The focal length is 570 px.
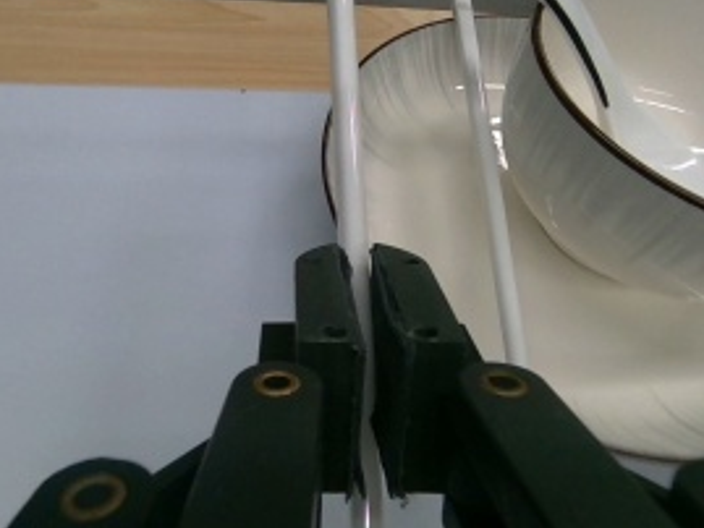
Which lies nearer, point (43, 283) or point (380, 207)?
point (43, 283)

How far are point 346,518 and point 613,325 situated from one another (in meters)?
0.109

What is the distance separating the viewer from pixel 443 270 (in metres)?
0.193

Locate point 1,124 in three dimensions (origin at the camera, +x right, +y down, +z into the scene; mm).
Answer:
(-133, -53, 201)

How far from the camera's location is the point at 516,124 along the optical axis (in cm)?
16.9

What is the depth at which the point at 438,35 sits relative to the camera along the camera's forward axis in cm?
22.3

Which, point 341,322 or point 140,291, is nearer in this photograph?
point 341,322

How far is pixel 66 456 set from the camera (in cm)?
14.4

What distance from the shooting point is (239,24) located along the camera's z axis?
0.290 metres

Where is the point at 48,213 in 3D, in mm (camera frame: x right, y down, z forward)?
(-104, -17, 184)

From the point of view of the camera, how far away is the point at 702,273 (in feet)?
0.493

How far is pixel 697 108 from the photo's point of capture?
0.678 ft

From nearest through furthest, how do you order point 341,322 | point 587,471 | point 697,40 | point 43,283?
point 587,471, point 341,322, point 43,283, point 697,40

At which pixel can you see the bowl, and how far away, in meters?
(686, 145), 0.208 meters

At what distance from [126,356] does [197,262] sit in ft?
0.128

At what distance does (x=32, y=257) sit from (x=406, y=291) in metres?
0.140

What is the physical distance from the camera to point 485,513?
0.233 ft

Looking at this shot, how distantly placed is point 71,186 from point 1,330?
0.058 meters
